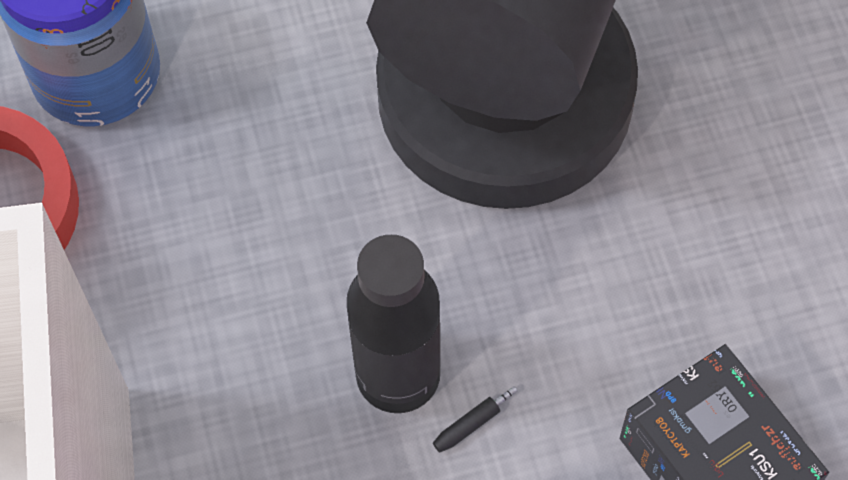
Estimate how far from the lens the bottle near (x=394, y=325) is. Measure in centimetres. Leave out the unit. 82.9
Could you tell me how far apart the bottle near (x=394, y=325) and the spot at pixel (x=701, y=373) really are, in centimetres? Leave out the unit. 16.0
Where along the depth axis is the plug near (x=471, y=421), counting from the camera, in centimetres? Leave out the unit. 91.4
